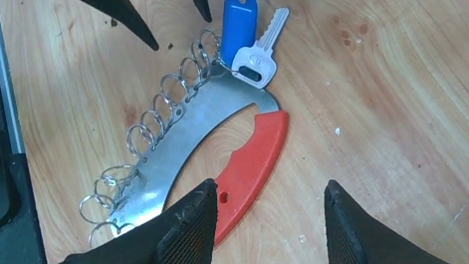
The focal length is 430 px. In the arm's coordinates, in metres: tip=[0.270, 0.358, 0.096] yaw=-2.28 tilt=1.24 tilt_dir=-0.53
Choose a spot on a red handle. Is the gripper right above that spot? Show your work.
Red handle: at (242, 178)
Where the gripper would land: (344, 217)
Error right in the image ≈ -0.058 m
Error up in the image ≈ 0.024 m
Image right, in the arm's axes = (cos(yaw), sin(yaw)) = (cos(-2.28), sin(-2.28)) = (-0.651, -0.759)
Image up, in the arm's axes = (-sin(yaw), cos(yaw)) = (0.759, -0.651)
Move = error right × image right + error up × image up = -0.058 × (-0.651, -0.759) + 0.024 × (0.759, -0.651) = (0.056, 0.028) m
Goal = tip + move = (0.270, 0.358) + (0.056, 0.028) = (0.326, 0.386) m
Length of the move = √(0.056² + 0.028²) = 0.063 m
Lined up (within 0.02 m)? 0.063 ≥ 0.02, so no
